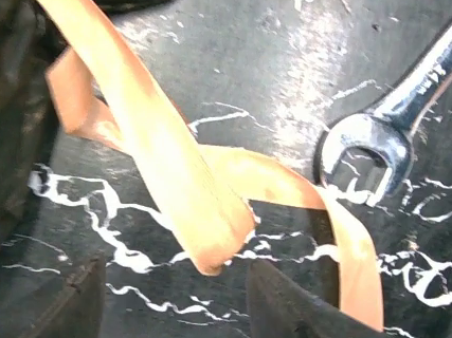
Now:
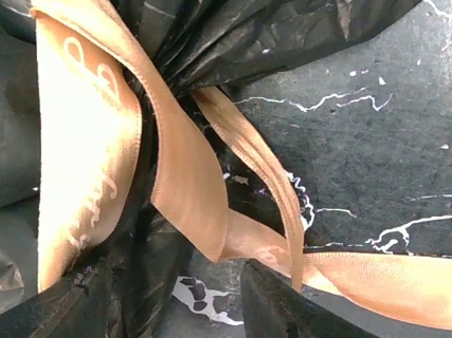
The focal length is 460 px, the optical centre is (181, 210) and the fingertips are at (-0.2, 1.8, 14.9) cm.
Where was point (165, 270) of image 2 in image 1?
[27, 159]
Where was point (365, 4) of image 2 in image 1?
out of view
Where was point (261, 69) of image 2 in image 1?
out of view
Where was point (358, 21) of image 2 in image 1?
out of view
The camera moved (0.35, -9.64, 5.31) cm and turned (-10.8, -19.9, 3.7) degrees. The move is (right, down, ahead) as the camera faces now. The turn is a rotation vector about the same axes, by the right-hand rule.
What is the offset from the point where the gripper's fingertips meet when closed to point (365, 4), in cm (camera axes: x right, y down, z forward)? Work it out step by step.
In image 1: out of view, so can't triangulate
Estimated depth ≈ 13.0 cm
Right of the camera = (x - centre x) · depth / focal length = (365 - 181) · 13.0 / 460 = 5.2 cm
Down from the camera = (y - centre y) · depth / focal length = (4 - 210) · 13.0 / 460 = -5.8 cm
From the fingertips = (right, down, depth) - fingertips = (5.2, -5.8, 13.0) - (-0.2, 1.8, 14.9) = (5.4, -7.6, -1.9) cm
Is that point where the fingertips would close? no
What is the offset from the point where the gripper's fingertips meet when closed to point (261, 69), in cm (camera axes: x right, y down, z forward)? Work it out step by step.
In image 1: out of view, so can't triangulate
Estimated depth ≈ 13.5 cm
Right of the camera = (x - centre x) · depth / focal length = (261 - 181) · 13.5 / 460 = 2.3 cm
Down from the camera = (y - centre y) · depth / focal length = (69 - 210) · 13.5 / 460 = -4.1 cm
From the fingertips = (right, down, depth) - fingertips = (2.3, -4.1, 13.5) - (-0.2, 1.8, 14.9) = (2.5, -5.9, -1.4) cm
Is that point where the fingertips would close? no
